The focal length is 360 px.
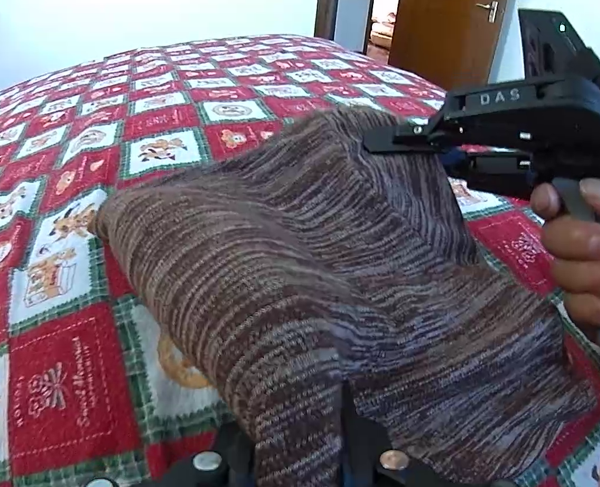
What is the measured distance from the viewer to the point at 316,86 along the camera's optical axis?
1.932 feet

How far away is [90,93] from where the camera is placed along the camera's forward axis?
596mm

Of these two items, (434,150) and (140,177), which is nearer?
(434,150)

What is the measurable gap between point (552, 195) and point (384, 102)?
1.482 feet

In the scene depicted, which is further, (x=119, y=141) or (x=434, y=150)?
(x=119, y=141)

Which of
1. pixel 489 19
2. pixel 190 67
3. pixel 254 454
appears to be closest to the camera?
pixel 254 454

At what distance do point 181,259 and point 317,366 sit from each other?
6.8cm

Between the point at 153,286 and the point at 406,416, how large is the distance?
11.9cm

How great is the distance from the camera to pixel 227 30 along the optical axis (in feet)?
6.104

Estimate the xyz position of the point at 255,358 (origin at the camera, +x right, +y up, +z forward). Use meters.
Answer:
(-0.013, -0.033, 0.100)

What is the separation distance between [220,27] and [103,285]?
212.1 cm

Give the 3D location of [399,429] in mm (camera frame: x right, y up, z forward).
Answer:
(43, -77, 132)

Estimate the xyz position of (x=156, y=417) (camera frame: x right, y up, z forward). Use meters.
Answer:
(-0.070, -0.082, 0.149)

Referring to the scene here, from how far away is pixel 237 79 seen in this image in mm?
615

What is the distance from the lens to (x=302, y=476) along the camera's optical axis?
0.250 ft

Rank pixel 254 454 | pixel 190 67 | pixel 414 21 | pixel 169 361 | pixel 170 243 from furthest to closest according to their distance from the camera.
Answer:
pixel 414 21
pixel 190 67
pixel 169 361
pixel 170 243
pixel 254 454

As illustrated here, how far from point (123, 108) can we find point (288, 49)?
1.796ft

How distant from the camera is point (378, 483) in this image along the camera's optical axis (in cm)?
6.7

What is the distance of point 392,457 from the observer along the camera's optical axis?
0.072 m

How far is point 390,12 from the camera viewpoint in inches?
142.69

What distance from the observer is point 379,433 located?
85mm

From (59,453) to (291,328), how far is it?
139mm

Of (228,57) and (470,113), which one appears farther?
(228,57)
